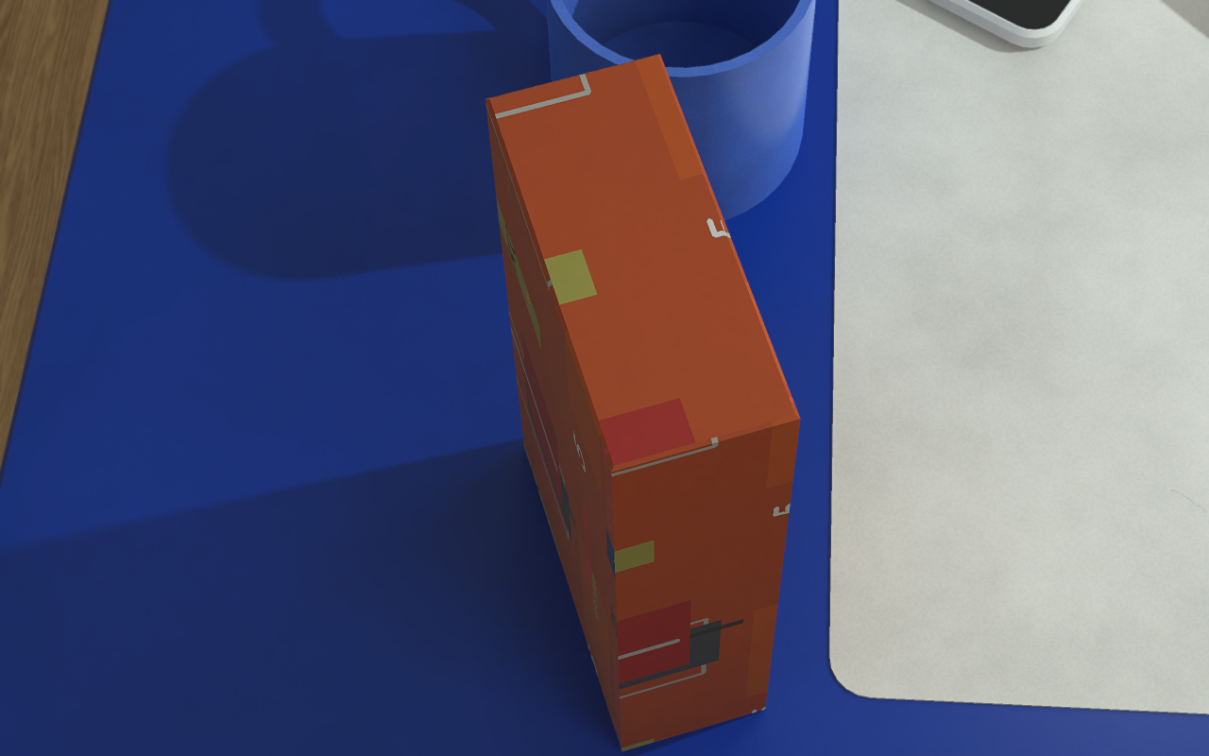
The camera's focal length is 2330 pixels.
depth of the box near 644,396 (cm):
47
depth of pixel 820,100 (cm):
71
depth of pixel 1108,344 (cm):
67
depth of pixel 1131,598 (cm):
63
